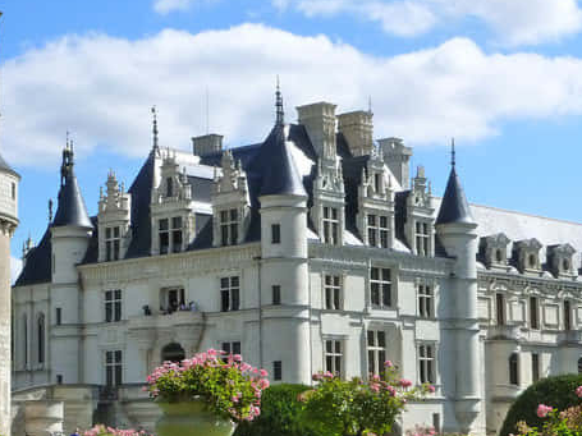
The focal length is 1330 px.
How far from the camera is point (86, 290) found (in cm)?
5269

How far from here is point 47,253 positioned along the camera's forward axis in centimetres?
5845

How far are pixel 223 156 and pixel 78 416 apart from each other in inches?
444

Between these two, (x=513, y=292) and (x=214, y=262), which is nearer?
(x=214, y=262)

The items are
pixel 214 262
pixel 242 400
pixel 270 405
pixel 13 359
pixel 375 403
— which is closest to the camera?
pixel 242 400

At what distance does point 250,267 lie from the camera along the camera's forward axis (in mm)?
47481

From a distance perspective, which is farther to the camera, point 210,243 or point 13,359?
point 13,359

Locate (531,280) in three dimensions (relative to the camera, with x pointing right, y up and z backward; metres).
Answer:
(10.75, -2.81, -59.48)

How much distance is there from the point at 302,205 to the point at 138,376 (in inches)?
368

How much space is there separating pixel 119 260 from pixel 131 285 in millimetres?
1120

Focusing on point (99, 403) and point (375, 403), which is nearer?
point (375, 403)

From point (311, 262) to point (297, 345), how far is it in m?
3.31

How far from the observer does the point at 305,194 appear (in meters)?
46.7

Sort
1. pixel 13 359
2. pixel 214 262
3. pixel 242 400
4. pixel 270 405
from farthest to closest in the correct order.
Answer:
pixel 13 359, pixel 214 262, pixel 270 405, pixel 242 400

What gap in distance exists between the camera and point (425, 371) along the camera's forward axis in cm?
5180

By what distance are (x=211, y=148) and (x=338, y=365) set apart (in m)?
13.4

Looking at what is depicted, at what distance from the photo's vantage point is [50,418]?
47385 millimetres

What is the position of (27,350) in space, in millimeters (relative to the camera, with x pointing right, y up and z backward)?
(-11377, -5742, -56971)

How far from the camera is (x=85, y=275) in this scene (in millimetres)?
52771

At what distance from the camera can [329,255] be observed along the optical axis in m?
48.4

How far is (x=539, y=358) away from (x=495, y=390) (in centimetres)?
369

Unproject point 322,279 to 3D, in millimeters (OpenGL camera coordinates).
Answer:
(1160, -2234, -48191)

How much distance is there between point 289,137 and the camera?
169 ft
